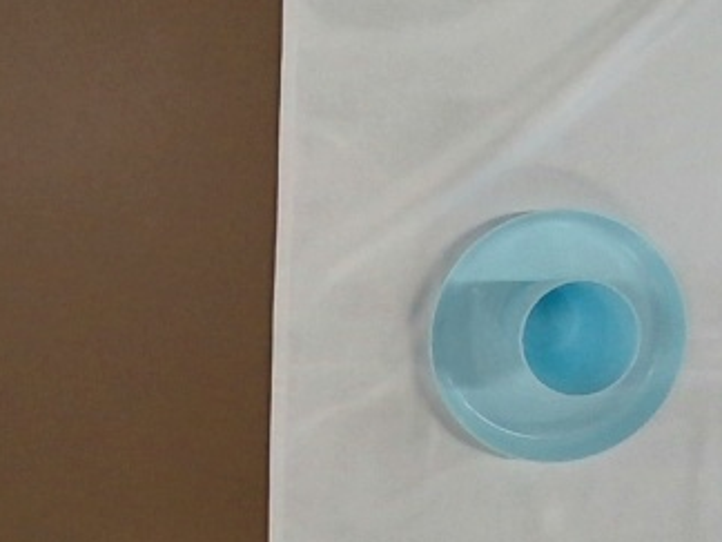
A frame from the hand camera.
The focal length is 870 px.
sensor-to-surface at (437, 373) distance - 64.1 cm
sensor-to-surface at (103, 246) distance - 61.3 cm
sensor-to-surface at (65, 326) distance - 61.6 cm
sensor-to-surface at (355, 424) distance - 64.4 cm
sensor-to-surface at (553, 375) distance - 64.7 cm
